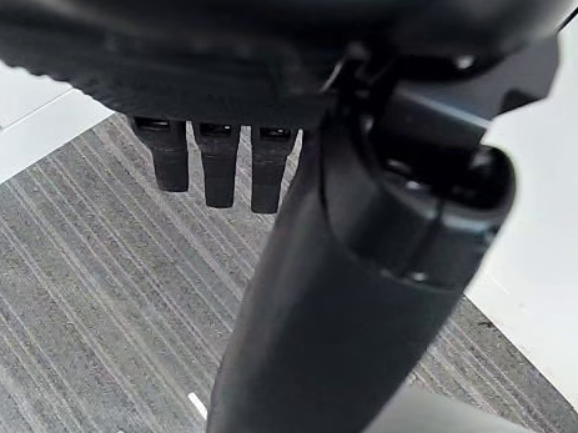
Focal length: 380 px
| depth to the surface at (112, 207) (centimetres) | 65.9 |
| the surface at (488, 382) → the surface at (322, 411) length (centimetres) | 56.5 |
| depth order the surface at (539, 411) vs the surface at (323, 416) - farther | surface at (539, 411) |
